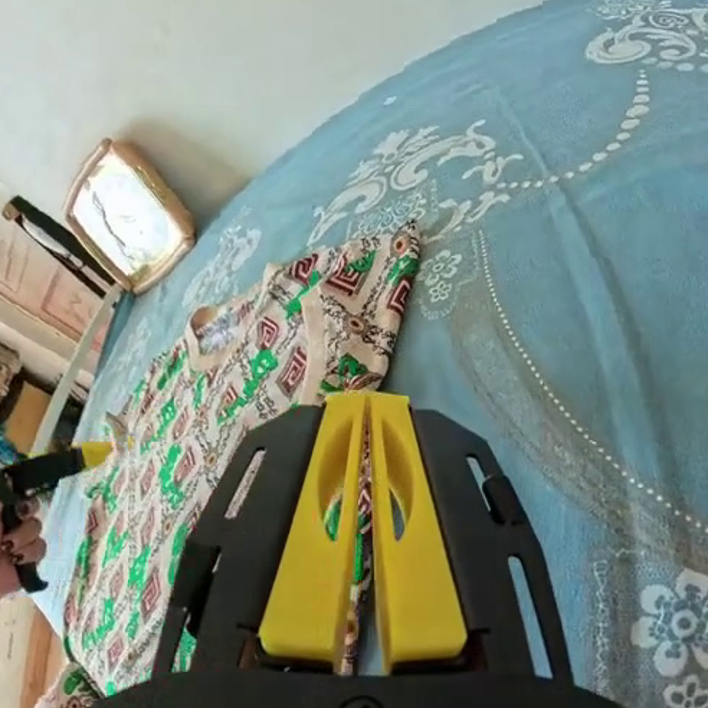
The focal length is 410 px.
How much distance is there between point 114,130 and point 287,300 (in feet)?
2.608

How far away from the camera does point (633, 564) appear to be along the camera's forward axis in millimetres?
114

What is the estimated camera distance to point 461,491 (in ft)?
0.270

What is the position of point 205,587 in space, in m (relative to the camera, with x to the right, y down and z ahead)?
(-0.028, 0.043, 0.064)

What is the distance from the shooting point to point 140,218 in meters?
0.926

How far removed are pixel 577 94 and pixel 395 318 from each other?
0.275m

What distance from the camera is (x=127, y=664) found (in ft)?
0.868

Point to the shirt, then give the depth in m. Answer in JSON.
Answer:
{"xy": [242, 396], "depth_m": 0.377}

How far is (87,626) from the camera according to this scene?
1.173ft

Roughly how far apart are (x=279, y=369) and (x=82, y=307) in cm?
168.2

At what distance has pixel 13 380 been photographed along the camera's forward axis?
6.058 ft

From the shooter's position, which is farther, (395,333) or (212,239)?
(212,239)

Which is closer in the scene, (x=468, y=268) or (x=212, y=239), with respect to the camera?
(x=468, y=268)

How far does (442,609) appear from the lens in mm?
59

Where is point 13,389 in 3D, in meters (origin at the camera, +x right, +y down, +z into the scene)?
(-1.948, 0.136, 1.832)

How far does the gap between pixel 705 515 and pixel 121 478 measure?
0.622 m

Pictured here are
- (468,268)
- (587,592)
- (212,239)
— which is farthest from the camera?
(212,239)

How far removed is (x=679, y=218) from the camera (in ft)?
0.574
